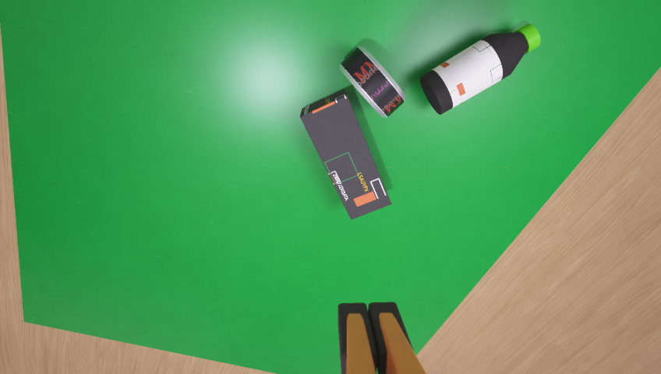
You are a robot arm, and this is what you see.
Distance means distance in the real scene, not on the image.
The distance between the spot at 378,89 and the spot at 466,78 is 113 mm.
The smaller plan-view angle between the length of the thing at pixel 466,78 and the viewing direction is 62°.
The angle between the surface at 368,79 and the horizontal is 21°.
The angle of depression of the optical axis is 63°.
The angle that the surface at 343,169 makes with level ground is 0°.
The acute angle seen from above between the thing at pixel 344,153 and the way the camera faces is 20°.
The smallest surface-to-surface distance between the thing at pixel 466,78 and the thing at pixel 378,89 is 31 mm.
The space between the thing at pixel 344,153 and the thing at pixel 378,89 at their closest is 13 mm.
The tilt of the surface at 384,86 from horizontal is 3°.
